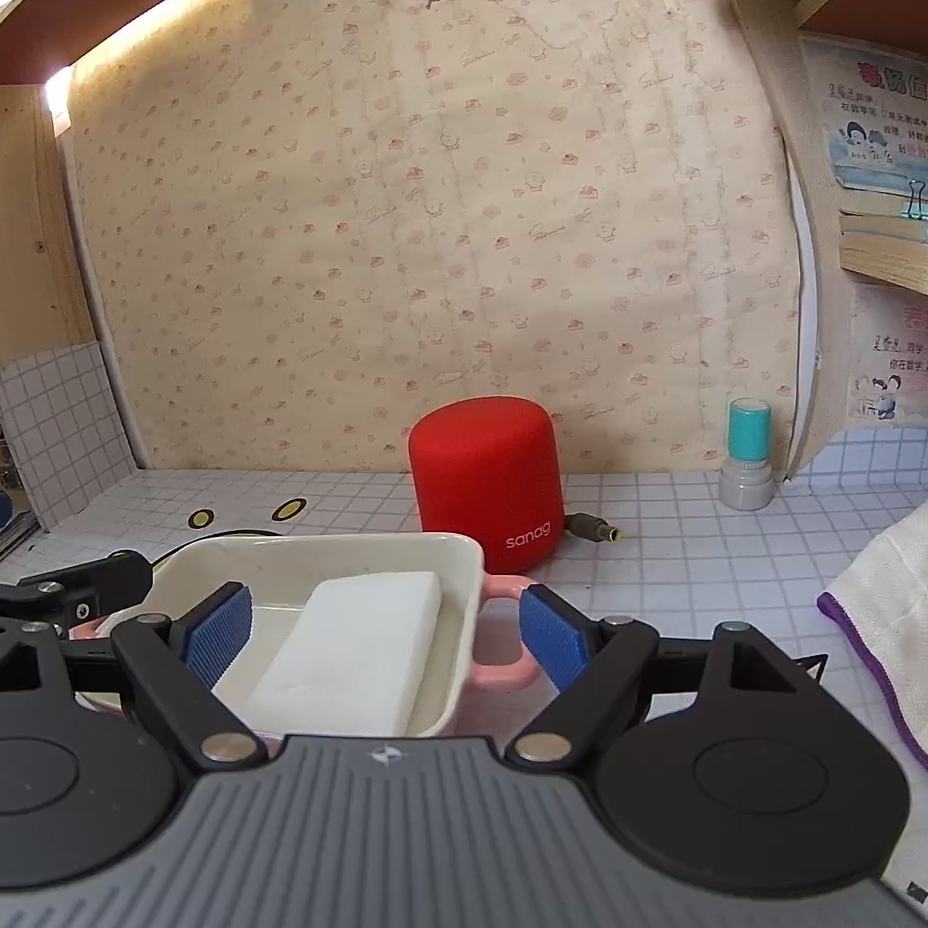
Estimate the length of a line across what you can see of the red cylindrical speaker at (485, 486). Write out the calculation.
Actual size ≈ 7.3 cm
Opposite edges: (417, 498), (559, 474)
Size in the image = √((559 - 417)² + (498 - 474)²) = 144 px
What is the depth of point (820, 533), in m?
0.227
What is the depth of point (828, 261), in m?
0.212
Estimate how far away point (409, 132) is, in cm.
29.1
